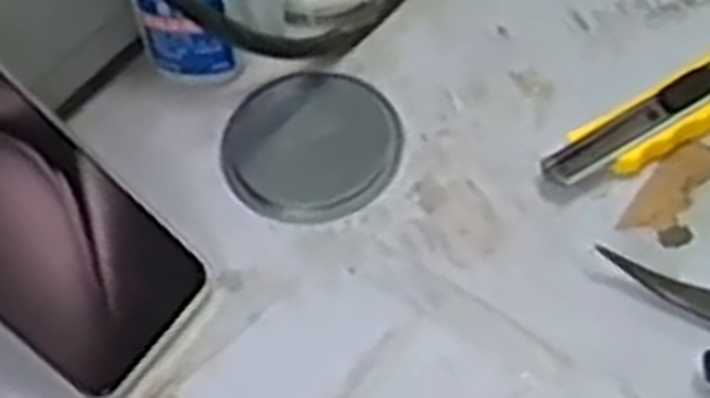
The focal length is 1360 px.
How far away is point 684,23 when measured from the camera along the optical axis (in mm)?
670

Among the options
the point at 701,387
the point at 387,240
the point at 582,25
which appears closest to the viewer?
the point at 701,387

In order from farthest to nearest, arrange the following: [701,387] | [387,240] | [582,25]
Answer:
[582,25] → [387,240] → [701,387]

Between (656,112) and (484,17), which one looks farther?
(484,17)

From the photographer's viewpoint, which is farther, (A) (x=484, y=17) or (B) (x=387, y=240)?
(A) (x=484, y=17)

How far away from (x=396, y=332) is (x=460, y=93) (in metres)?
0.13

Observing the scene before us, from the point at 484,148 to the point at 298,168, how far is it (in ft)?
0.29

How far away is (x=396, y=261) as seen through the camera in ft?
1.98

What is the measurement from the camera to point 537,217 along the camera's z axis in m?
0.61

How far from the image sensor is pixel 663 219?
1.967 feet

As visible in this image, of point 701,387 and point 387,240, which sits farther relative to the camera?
point 387,240

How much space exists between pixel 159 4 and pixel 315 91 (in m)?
0.09

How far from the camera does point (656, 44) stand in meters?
0.66

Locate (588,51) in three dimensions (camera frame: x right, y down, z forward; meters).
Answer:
(0.115, -0.073, 0.662)

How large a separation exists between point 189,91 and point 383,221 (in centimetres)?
12.3

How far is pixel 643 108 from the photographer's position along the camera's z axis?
0.61 metres

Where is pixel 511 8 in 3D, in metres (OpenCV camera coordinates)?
(0.079, -0.096, 0.679)

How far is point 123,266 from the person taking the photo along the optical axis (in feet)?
1.87

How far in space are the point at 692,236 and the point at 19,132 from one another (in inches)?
11.38

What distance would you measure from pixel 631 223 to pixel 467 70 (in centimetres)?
11.4

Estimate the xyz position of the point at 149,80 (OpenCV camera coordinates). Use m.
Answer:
(-0.099, -0.057, 0.664)

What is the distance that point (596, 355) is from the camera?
0.57 meters

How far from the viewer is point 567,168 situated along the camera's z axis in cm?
60.7
